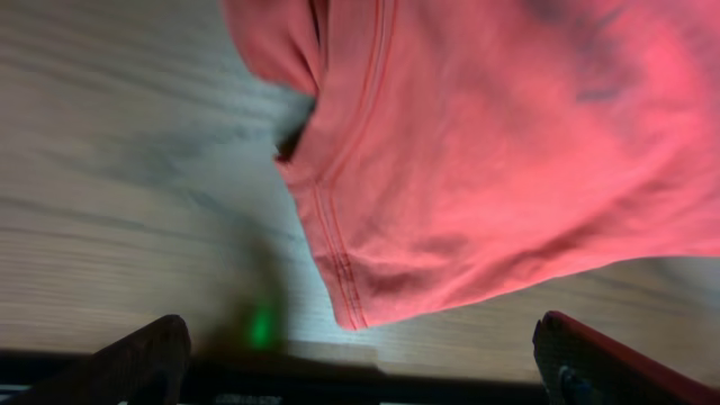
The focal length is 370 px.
offset fingertips→the cloth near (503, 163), gripper frame, all three axes
A: right 2.7 in / up 0.4 in / forward 3.9 in
B: left 2.7 in / up 0.4 in / forward 3.9 in
A
